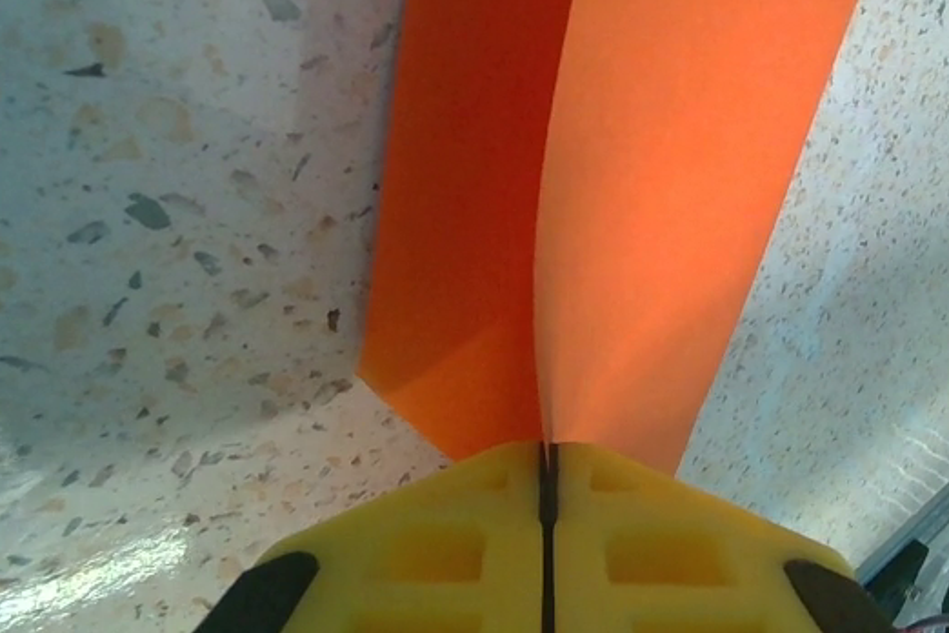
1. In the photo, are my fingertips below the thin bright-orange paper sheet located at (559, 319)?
Yes.
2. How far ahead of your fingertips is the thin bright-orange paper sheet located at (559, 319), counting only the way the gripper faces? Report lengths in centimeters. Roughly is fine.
1 centimeter.
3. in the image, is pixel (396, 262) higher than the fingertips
Yes.
